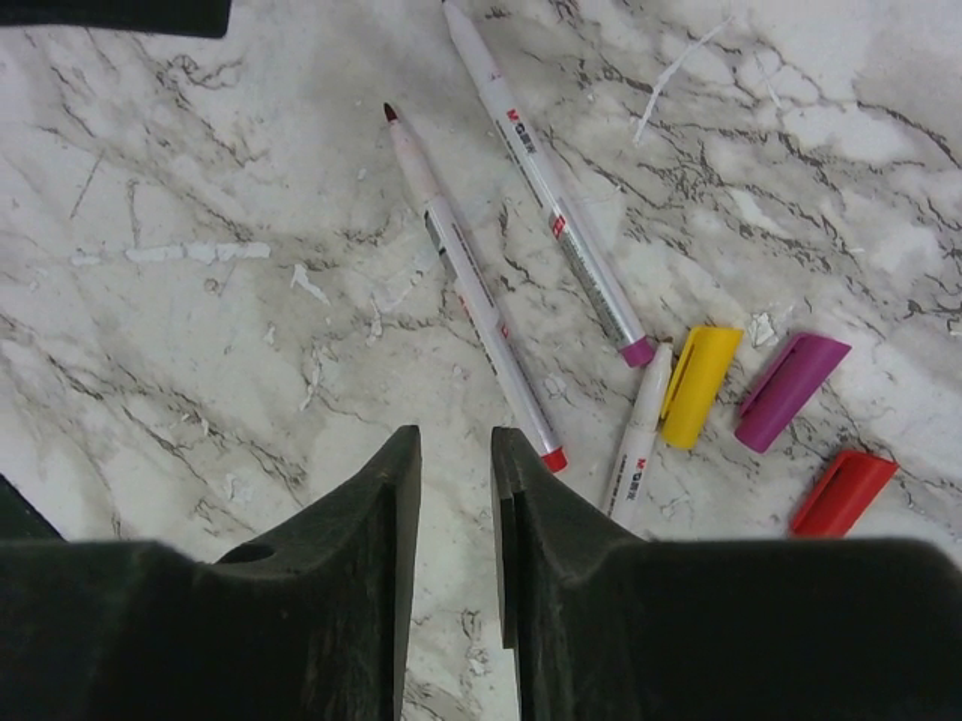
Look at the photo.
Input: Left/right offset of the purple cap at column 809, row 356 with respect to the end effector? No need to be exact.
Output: right by 4 in
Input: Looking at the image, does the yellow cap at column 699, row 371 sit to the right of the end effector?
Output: yes
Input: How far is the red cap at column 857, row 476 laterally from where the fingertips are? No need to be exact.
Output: right by 5 in
